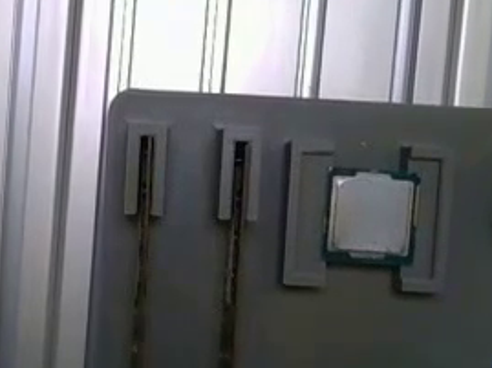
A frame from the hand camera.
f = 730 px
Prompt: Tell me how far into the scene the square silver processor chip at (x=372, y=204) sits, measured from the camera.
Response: 28.0 centimeters

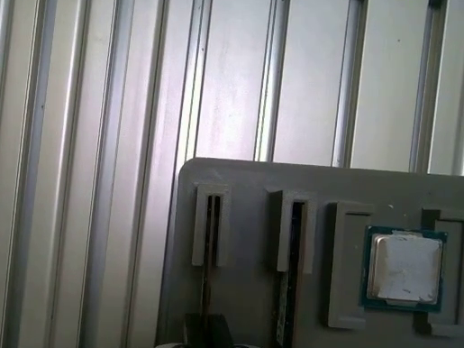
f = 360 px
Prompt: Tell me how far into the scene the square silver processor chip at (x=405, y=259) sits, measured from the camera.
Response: 15.7 centimeters

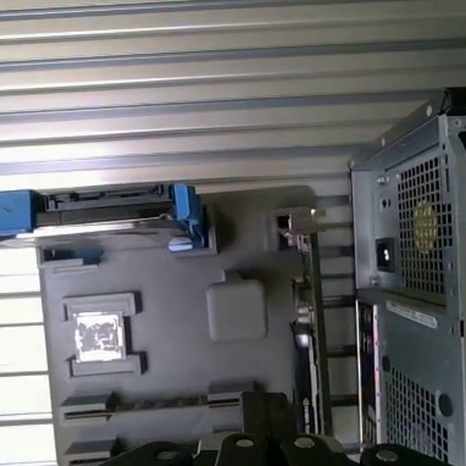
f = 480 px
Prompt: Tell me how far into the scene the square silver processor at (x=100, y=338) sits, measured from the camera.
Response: 35.9 centimeters

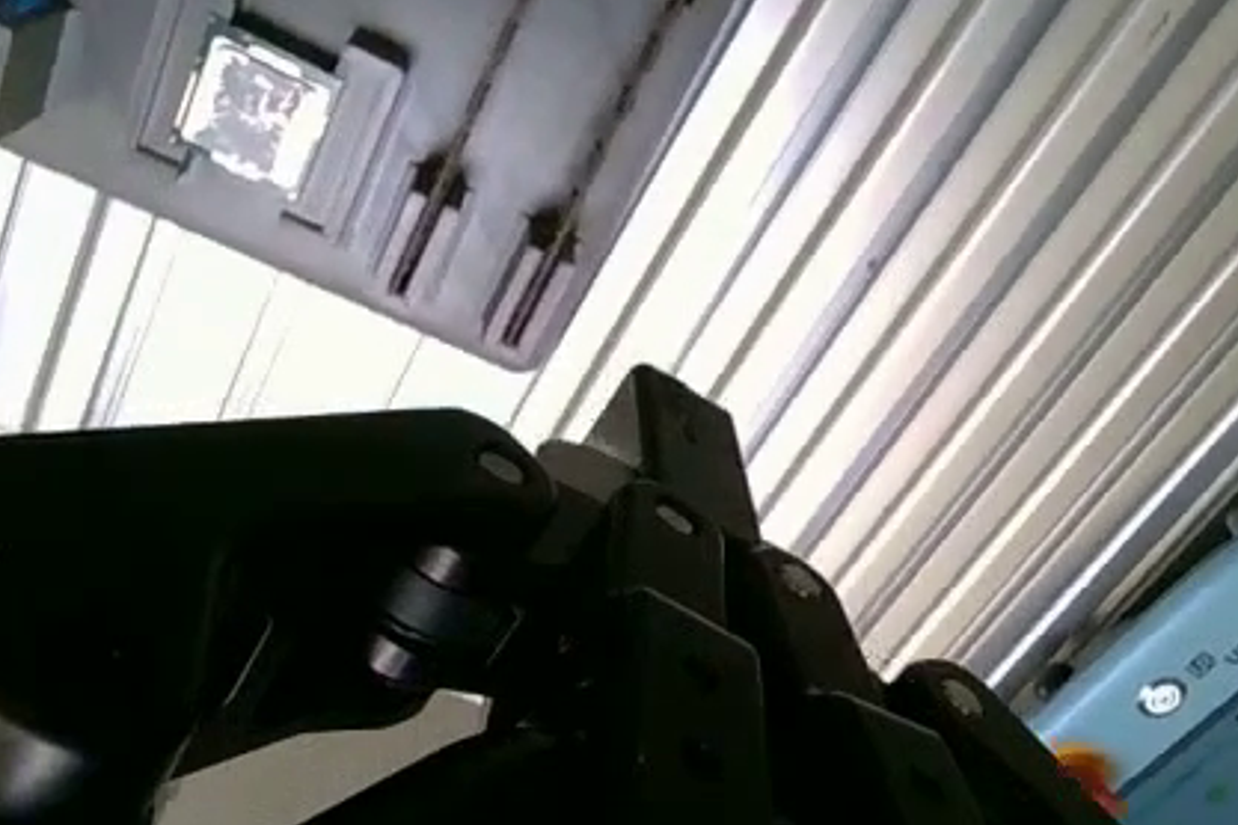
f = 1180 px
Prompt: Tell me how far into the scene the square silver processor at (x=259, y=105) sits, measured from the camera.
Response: 31.8 centimeters

